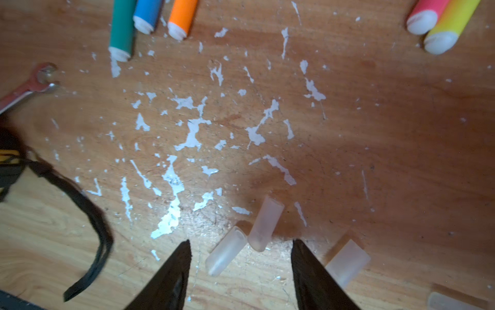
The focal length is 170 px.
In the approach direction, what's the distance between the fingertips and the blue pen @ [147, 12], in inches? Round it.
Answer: roughly 4 in
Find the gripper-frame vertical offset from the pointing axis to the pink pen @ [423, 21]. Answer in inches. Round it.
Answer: 4 in up
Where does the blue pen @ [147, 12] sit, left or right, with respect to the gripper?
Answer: left
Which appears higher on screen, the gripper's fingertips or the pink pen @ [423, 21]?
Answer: the pink pen @ [423, 21]
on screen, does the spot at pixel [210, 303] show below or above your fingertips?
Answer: below
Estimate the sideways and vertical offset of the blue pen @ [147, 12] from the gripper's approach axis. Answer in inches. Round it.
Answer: 3 in left / 5 in up
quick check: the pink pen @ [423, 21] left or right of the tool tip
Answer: right
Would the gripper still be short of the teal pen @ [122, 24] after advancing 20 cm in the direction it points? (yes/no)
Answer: no
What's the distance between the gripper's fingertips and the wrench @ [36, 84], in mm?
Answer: roughly 235 mm
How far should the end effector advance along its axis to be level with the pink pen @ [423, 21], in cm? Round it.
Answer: roughly 8 cm
